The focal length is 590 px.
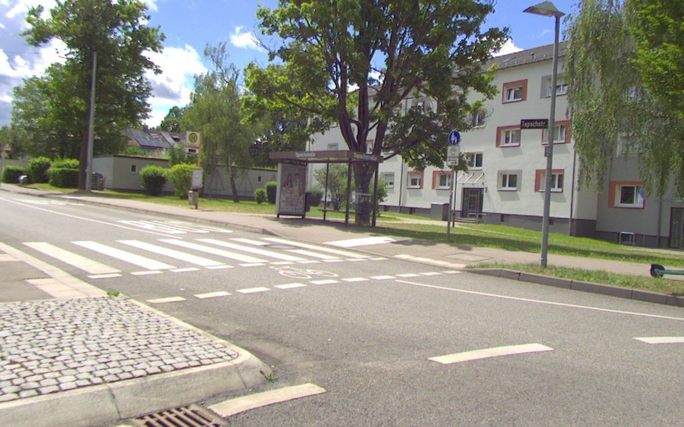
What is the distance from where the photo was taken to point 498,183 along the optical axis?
38645 millimetres

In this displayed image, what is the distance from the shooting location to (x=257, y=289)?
829cm

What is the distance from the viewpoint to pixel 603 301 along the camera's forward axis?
901cm

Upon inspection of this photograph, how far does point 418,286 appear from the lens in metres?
9.22

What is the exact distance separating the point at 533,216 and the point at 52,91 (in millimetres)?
32970

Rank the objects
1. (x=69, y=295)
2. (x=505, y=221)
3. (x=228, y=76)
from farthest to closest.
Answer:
(x=228, y=76) > (x=505, y=221) > (x=69, y=295)

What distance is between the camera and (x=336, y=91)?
2487 centimetres

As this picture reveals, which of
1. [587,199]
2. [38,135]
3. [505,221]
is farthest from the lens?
[38,135]

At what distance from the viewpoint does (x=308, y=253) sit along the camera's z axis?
1280 cm

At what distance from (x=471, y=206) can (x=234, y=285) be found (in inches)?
1342

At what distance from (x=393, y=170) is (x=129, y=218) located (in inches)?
1228

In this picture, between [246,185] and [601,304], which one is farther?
[246,185]

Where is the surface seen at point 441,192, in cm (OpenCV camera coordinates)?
(727, -148, 4325)

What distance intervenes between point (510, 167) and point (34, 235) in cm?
3059

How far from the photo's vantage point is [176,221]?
62.6ft

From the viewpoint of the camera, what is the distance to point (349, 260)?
39.0 feet

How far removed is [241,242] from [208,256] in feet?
9.91

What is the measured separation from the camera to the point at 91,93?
3804 cm

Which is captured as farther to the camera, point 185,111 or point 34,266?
point 185,111

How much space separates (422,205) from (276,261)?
34750 mm

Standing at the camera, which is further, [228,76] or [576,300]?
[228,76]

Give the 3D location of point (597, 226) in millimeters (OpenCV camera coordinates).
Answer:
(14634, 687, 34234)

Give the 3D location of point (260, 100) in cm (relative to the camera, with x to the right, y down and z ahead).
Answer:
(-327, -436, 2323)
